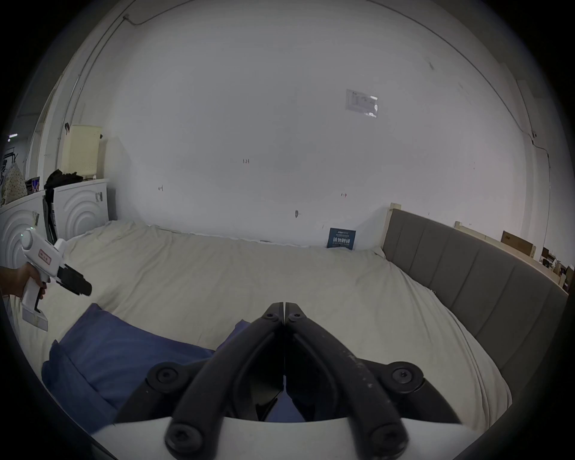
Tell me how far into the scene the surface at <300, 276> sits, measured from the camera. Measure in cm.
63.8
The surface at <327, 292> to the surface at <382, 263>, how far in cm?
45.9
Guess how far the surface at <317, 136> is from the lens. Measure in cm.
89.3
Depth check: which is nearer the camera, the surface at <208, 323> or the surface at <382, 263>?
surface at <208, 323>
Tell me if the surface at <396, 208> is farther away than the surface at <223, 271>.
Yep
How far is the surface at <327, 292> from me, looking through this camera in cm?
54.3
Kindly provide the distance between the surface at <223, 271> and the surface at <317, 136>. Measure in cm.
87.3
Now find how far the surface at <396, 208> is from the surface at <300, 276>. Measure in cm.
74.6
